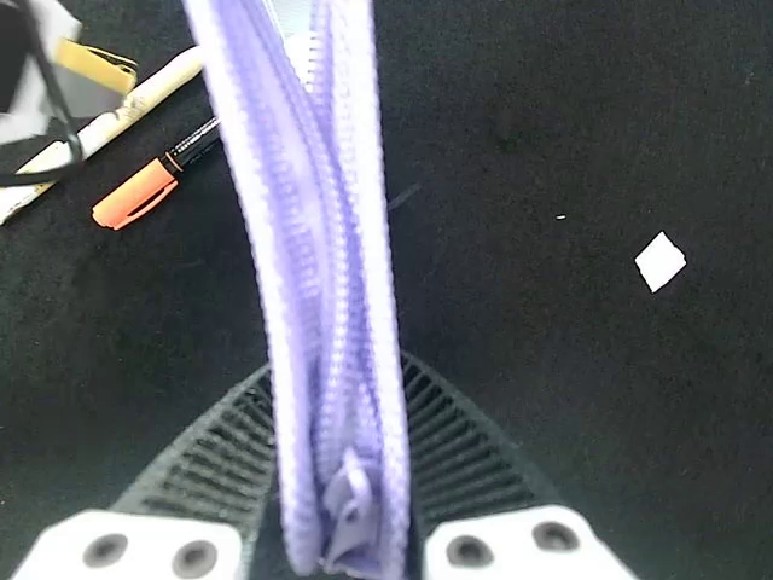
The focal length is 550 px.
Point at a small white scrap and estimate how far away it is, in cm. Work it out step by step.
Pixel: (661, 260)
Edges: (642, 278), (676, 245)
Apparent size = √((676 − 642)² + (278 − 245)²) = 47 px
True size ≈ 2.4 cm
Depth = focal length × true size / apparent size = 550 × 2.4 / 47 = 28.1 cm
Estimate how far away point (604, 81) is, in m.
0.27
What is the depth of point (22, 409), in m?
0.26
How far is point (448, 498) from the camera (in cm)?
8.6
